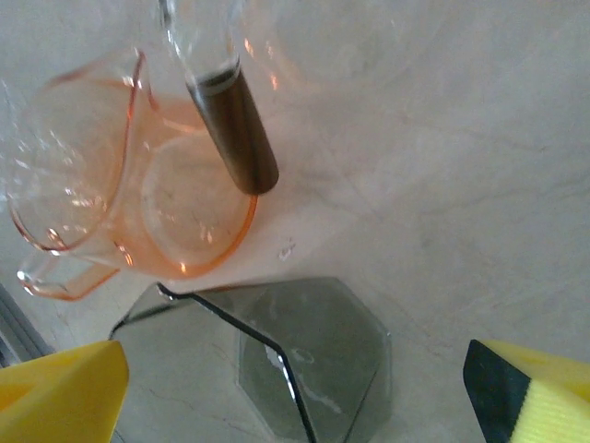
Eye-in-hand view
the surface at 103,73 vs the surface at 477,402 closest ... the surface at 477,402
